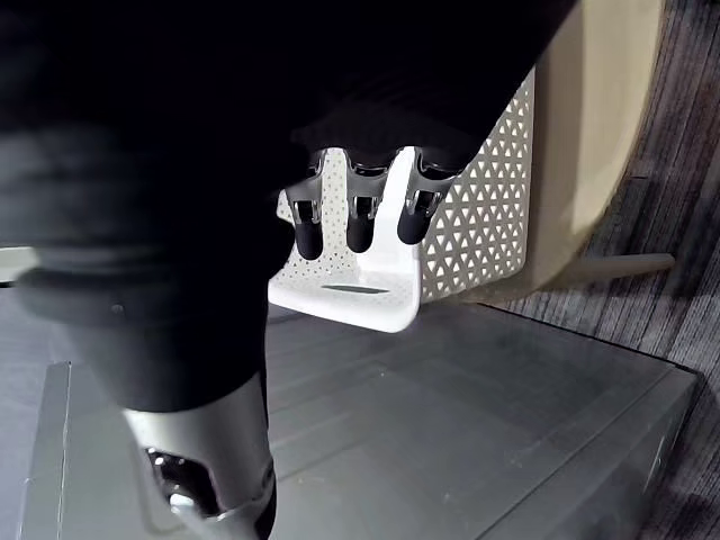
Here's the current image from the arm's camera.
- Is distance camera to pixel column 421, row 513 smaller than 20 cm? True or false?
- false
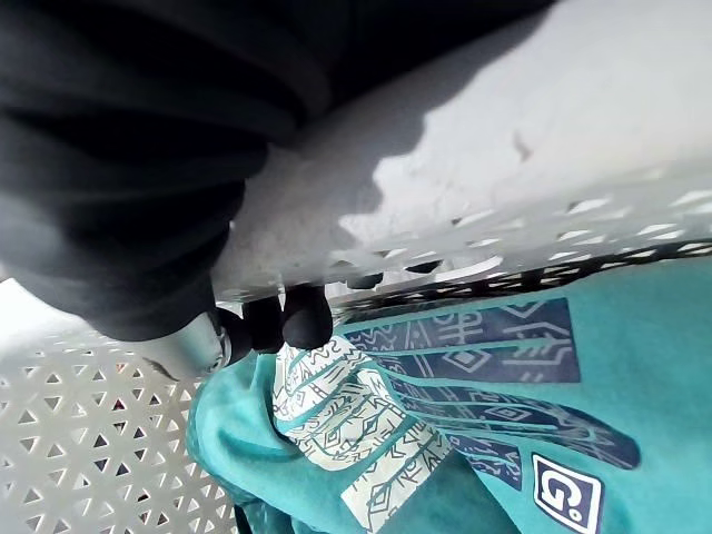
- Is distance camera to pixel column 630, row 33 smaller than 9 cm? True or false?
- true
